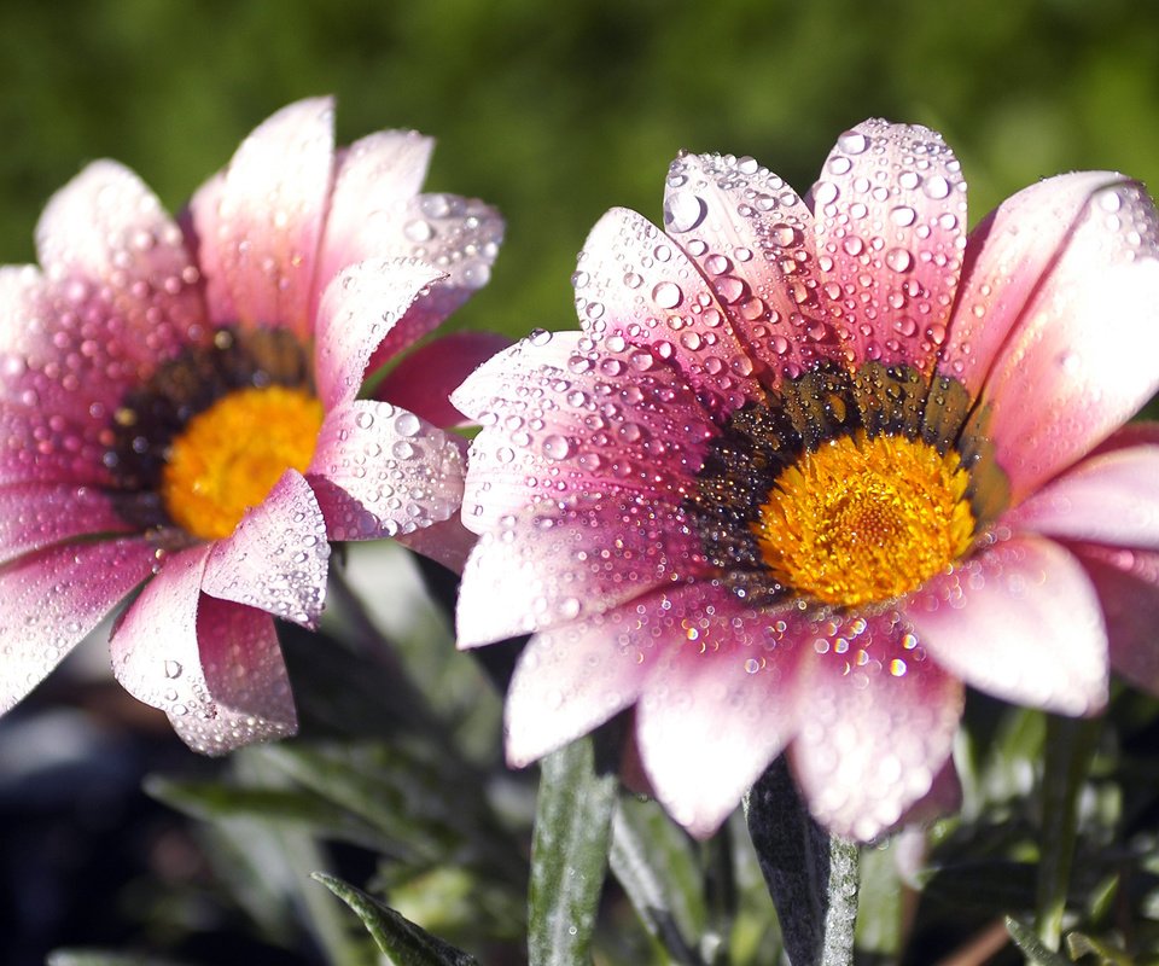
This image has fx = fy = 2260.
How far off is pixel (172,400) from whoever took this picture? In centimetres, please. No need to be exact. 25 cm
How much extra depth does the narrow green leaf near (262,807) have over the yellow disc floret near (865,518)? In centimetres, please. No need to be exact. 5 cm
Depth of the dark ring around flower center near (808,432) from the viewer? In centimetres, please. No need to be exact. 21 cm
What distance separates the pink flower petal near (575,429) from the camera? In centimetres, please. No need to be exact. 19 cm
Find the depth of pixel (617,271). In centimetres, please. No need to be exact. 20 cm
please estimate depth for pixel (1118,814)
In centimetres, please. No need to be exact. 26 cm
